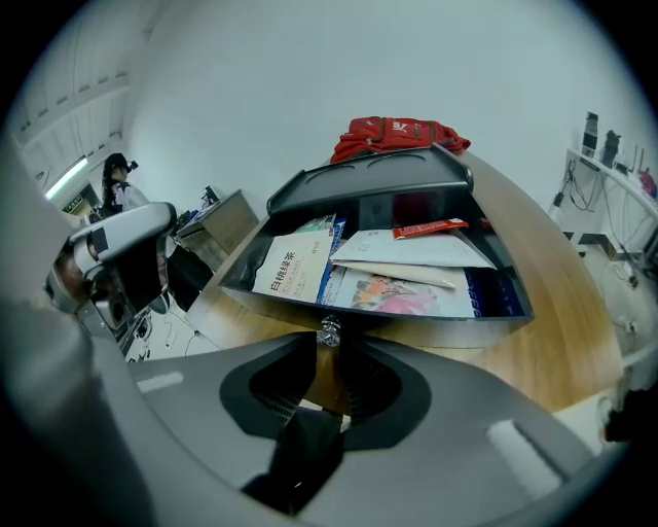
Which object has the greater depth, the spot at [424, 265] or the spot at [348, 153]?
spot at [348, 153]
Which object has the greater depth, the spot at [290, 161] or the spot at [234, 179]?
spot at [234, 179]
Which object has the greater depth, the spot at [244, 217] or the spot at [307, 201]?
spot at [244, 217]
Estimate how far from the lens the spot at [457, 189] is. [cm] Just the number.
11.7
